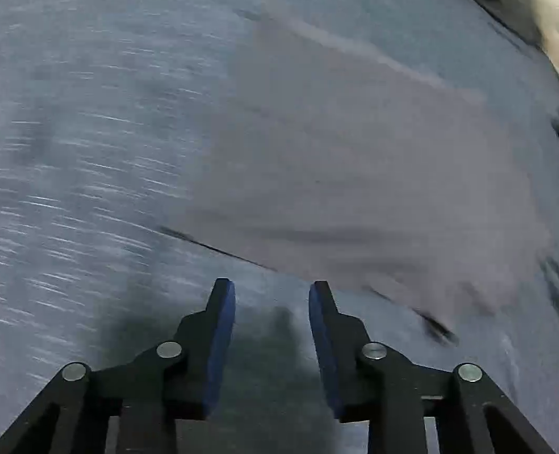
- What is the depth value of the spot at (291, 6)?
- Around 25.8 cm
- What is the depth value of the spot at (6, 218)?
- Around 11.3 cm
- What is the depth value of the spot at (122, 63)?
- Around 16.5 cm
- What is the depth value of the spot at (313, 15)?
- Around 26.5 cm
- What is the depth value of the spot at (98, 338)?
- Around 11.7 cm
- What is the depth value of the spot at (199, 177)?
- Around 16.5 cm
